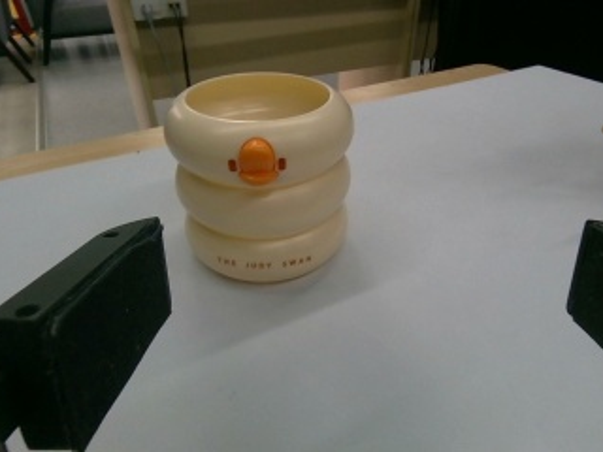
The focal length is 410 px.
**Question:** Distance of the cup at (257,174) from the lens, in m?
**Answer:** Its depth is about 0.191 m.

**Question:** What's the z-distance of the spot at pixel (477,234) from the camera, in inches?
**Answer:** I'd estimate 11.0 in.

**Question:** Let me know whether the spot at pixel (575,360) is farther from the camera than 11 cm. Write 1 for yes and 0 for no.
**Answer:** 1

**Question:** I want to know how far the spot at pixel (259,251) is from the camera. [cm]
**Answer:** 22.6 cm.

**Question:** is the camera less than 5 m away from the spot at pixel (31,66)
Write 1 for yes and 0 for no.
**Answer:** 1

